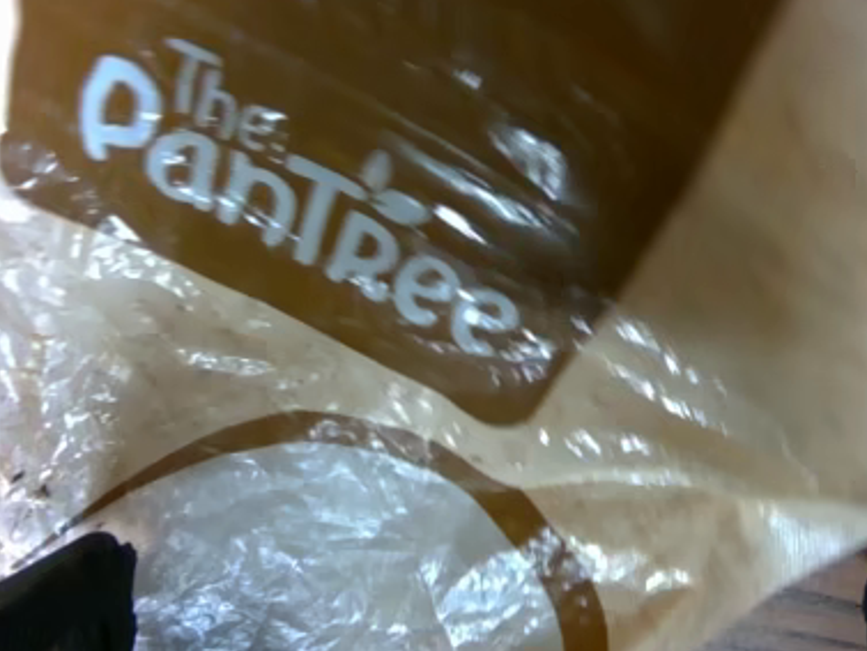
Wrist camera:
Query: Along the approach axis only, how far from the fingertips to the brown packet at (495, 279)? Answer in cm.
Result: I'd say 1.5 centimetres.
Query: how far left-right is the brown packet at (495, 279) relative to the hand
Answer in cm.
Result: Estimate: 0.3 centimetres to the left.
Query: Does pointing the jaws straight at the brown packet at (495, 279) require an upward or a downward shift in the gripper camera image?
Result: Should be up.
